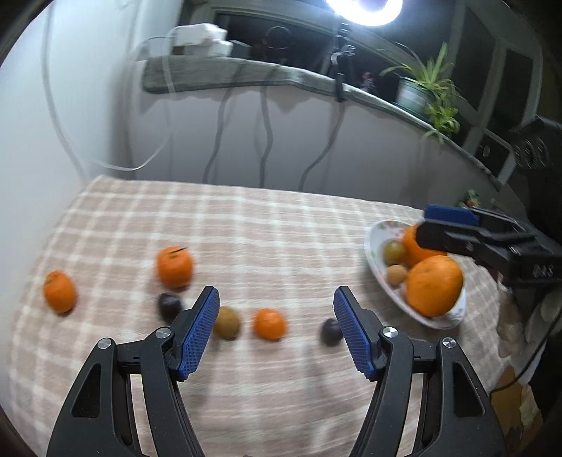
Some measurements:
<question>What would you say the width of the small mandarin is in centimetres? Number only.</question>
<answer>2.9</answer>
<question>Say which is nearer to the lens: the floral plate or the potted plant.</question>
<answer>floral plate</answer>
